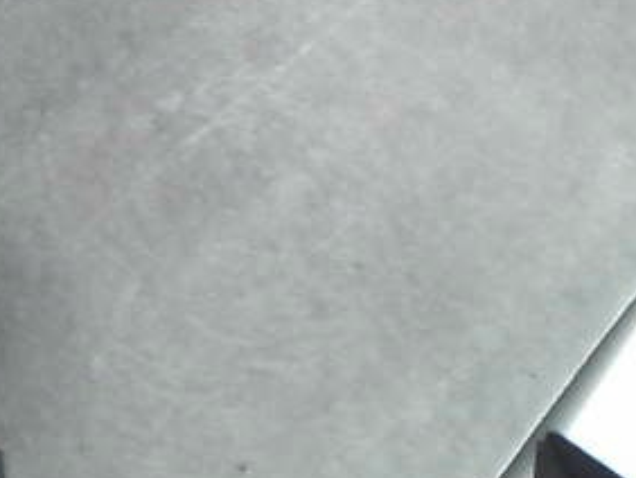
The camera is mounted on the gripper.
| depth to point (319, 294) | 0.319 metres |
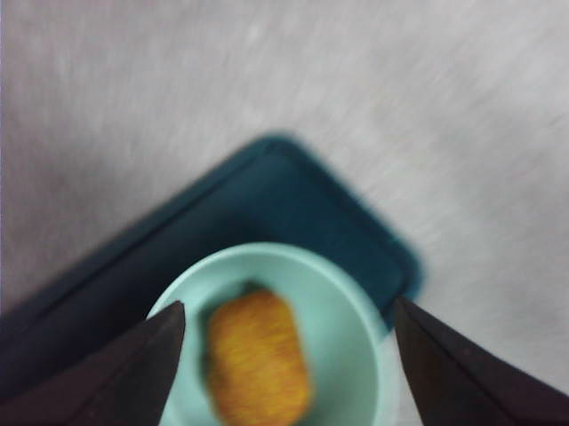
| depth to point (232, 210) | 0.277 metres |
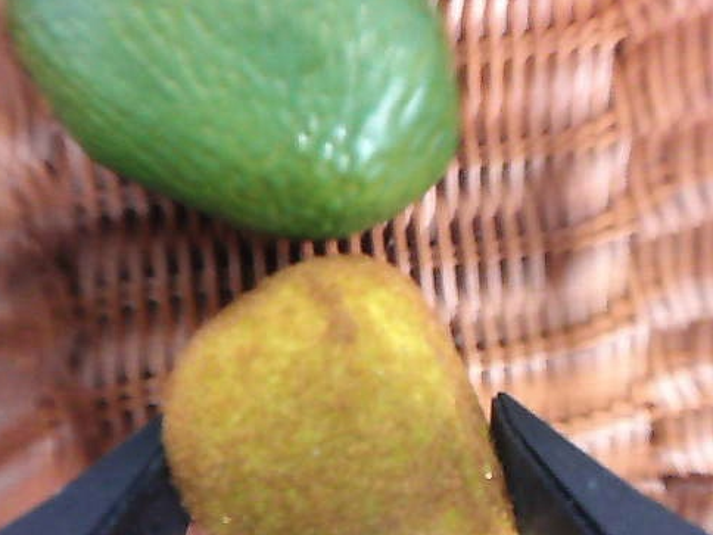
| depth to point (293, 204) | 0.109 metres |
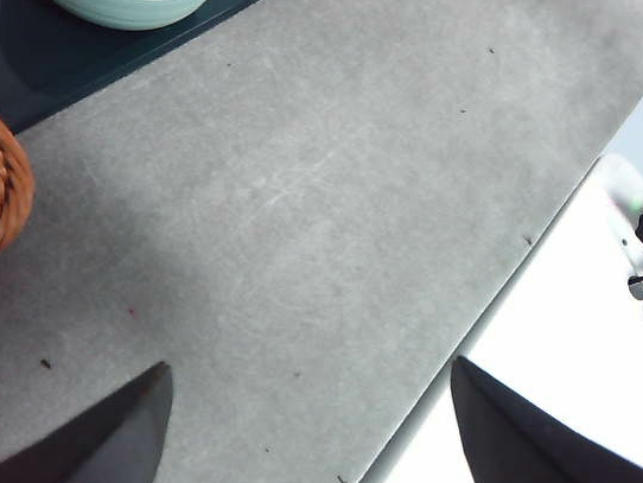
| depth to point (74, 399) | 0.242 metres |
